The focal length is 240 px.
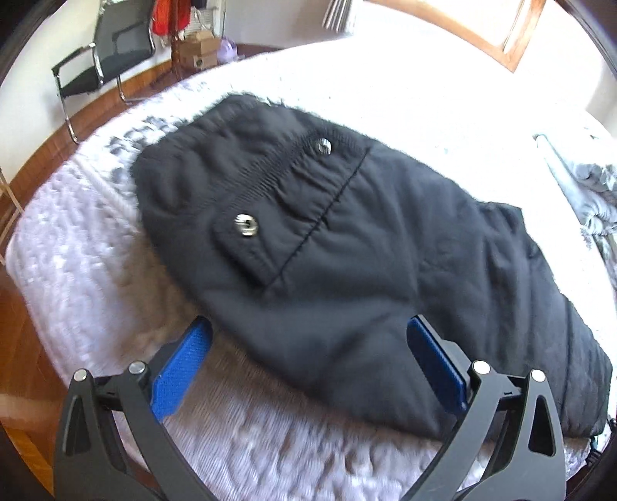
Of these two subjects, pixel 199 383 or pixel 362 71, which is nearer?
pixel 199 383

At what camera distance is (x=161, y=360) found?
0.070 metres

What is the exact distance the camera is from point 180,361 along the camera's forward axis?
0.252 feet

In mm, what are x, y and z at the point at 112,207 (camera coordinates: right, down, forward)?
(-198, -46, 172)

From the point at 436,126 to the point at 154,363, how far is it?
23.14 inches

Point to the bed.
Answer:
[96,293]

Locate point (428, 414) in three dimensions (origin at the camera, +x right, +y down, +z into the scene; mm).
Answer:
(80, 108, 118)

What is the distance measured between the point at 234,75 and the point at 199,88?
9.5 cm

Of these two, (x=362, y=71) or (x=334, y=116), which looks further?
(x=362, y=71)

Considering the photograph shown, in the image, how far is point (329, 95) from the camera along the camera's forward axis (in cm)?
37.2

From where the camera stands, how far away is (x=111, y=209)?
0.562ft

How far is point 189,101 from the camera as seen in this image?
286 mm

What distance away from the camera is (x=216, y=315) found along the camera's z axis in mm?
114

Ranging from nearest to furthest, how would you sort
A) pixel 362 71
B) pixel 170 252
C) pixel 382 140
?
pixel 170 252
pixel 382 140
pixel 362 71

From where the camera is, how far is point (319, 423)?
13.4 cm

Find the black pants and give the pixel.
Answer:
(347,278)

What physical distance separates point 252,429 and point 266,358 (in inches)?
2.58

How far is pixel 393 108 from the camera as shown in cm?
40.7

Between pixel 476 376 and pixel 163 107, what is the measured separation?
0.451m
